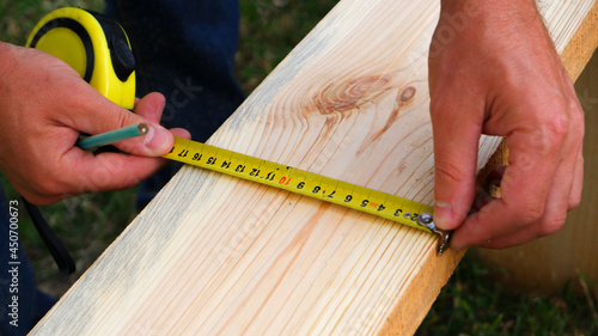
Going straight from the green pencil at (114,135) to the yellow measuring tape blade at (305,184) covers 13.5 cm.
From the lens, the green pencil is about 57.6 cm away.
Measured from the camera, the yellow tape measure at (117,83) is 62.5 cm away.
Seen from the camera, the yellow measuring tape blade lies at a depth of 52.6 cm.
